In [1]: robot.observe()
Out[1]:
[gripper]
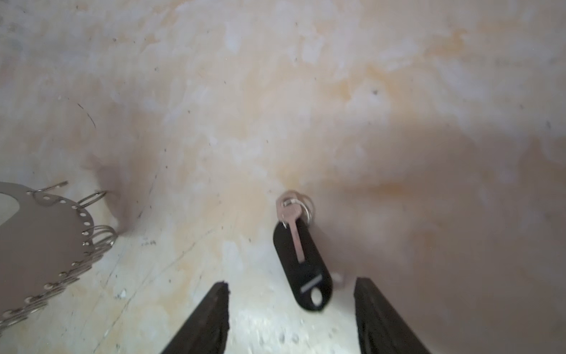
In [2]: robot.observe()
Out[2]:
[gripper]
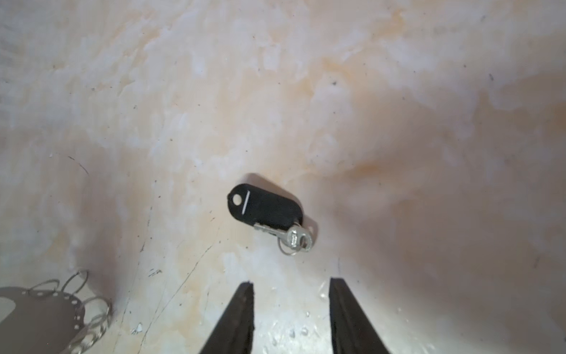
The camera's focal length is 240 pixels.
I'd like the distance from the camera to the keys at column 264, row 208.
14.4 cm
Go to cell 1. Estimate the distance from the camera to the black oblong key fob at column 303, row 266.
12.5 cm
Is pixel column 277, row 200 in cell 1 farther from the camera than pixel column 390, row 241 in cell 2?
yes
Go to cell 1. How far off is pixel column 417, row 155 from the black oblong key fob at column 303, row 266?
7.7 cm
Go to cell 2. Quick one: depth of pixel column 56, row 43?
29.6 cm
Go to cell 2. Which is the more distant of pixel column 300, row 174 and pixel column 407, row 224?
pixel column 300, row 174
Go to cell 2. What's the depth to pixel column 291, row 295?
14.3 cm
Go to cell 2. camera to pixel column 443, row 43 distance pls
11.0 cm
